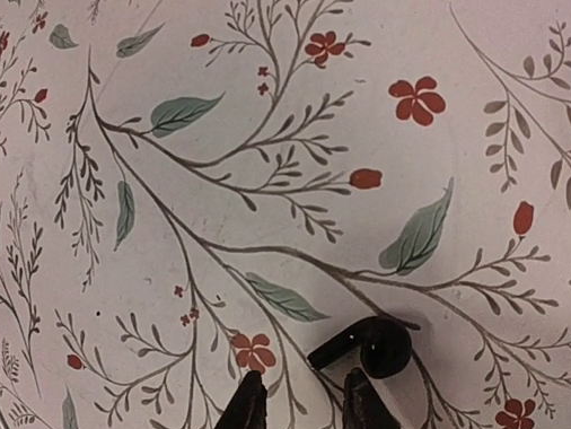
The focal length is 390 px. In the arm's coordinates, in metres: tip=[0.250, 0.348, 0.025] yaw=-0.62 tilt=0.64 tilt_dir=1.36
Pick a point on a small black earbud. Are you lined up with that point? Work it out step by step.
Small black earbud: pixel (383, 339)
Where the gripper would land if lowered vertically: (319, 365)
Error right in the picture ≈ 0.020 m
Error up in the picture ≈ 0.010 m
Picture right, in the arm's axes = (cos(yaw), sin(yaw)) = (cos(-0.62), sin(-0.62)) = (0.814, -0.581)
Picture up, in the arm's axes = (-sin(yaw), cos(yaw)) = (0.581, 0.814)
Move = error right × picture right + error up × picture up = 0.020 × (0.814, -0.581) + 0.010 × (0.581, 0.814) = (0.022, -0.003) m
Goal = tip + move = (0.250, 0.348) + (0.022, -0.003) = (0.272, 0.345) m
Length of the move = √(0.022² + (-0.003)²) = 0.022 m
Lined up (within 0.02 m)? 0.022 ≥ 0.02, so no
